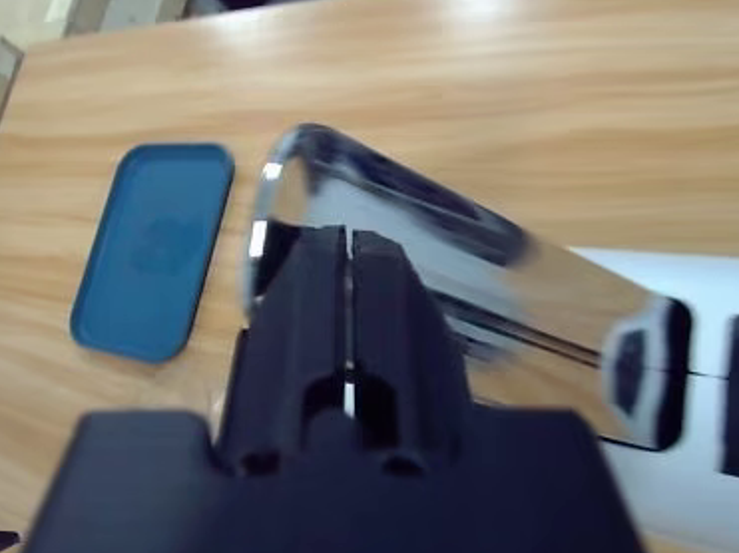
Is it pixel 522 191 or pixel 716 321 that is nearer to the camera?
pixel 716 321

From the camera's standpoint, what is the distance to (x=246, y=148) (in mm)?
595

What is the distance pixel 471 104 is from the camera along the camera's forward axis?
500 millimetres

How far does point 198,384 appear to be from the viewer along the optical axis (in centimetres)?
53.8

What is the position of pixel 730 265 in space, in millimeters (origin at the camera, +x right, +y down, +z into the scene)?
(122, -4, 209)

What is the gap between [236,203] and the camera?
58.1cm

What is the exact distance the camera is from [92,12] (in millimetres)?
1173

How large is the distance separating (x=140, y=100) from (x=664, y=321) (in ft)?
2.15

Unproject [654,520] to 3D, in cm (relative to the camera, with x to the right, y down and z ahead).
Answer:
(9.3, 8.0, 20.1)

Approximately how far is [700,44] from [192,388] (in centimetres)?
49.5

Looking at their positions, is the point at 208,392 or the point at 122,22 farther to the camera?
the point at 122,22

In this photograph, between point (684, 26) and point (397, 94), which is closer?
point (684, 26)

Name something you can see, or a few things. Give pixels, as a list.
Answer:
- chrome lever (403, 235)

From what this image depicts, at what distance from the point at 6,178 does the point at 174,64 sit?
297mm

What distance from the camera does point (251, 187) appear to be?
578 millimetres

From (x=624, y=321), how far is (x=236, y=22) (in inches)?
23.52

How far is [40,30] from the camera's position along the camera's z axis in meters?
1.17

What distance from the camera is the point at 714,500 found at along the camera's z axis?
0.19 m
